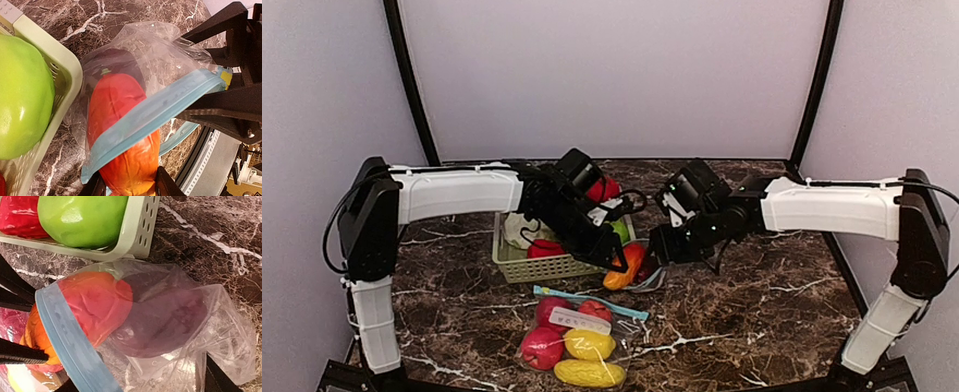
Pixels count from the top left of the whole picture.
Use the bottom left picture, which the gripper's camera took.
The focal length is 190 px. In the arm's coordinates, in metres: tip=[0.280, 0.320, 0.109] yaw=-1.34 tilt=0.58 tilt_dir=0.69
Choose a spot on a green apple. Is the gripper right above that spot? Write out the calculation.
Green apple: pixel (83, 198)
Where the gripper would land: (176, 323)
Offset right in the picture ≈ -0.038 m
Offset up in the picture ≈ 0.093 m
Picture right, in the arm's axes = (cos(yaw), sin(yaw)) = (cos(-1.34), sin(-1.34)) = (0.229, -0.973)
Picture up, in the arm's axes = (-sin(yaw), cos(yaw)) = (0.973, 0.229)
Move = offset right × picture right + offset up × picture up = -0.038 × (0.229, -0.973) + 0.093 × (0.973, 0.229) = (0.082, 0.058) m
Target = tip + move = (0.280, 0.320) + (0.082, 0.058) = (0.362, 0.378) m
Distance to move = √(0.082² + 0.058²) = 0.100 m
Lined up (within 0.02 m)? 0.100 ≥ 0.02, so no
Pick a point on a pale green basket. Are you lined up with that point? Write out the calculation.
Pale green basket: pixel (143, 201)
Where the gripper would land: (176, 323)
Offset right in the picture ≈ -0.006 m
Offset up in the picture ≈ 0.095 m
Picture right, in the arm's axes = (cos(yaw), sin(yaw)) = (cos(-1.34), sin(-1.34)) = (0.229, -0.973)
Picture up, in the arm's axes = (-sin(yaw), cos(yaw)) = (0.973, 0.229)
Move = offset right × picture right + offset up × picture up = -0.006 × (0.229, -0.973) + 0.095 × (0.973, 0.229) = (0.091, 0.028) m
Target = tip + move = (0.280, 0.320) + (0.091, 0.028) = (0.371, 0.348) m
Distance to move = √(0.091² + 0.028²) = 0.095 m
Lined up (within 0.02 m)? 0.095 ≥ 0.02, so no
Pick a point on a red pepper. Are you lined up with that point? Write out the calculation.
Red pepper: pixel (17, 214)
Where the gripper would land: (176, 323)
Offset right in the picture ≈ -0.175 m
Offset up in the picture ≈ 0.122 m
Picture right, in the arm's axes = (cos(yaw), sin(yaw)) = (cos(-1.34), sin(-1.34)) = (0.229, -0.973)
Picture up, in the arm's axes = (-sin(yaw), cos(yaw)) = (0.973, 0.229)
Move = offset right × picture right + offset up × picture up = -0.175 × (0.229, -0.973) + 0.122 × (0.973, 0.229) = (0.079, 0.198) m
Target = tip + move = (0.280, 0.320) + (0.079, 0.198) = (0.359, 0.518) m
Distance to move = √(0.079² + 0.198²) = 0.213 m
Lined up (within 0.02 m)? 0.213 ≥ 0.02, so no
